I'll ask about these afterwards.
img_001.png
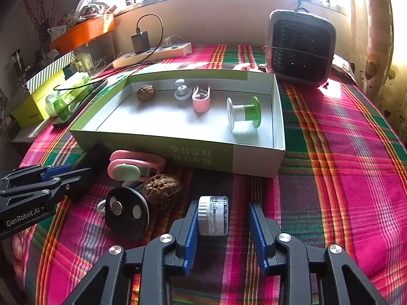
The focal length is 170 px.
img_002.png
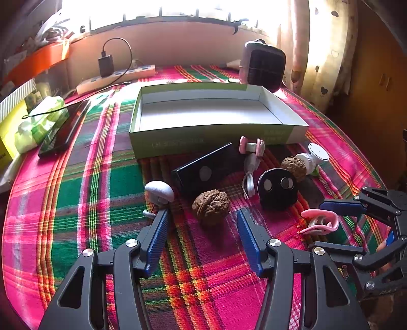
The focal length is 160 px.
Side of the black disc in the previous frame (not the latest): left.
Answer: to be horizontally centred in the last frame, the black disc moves left.
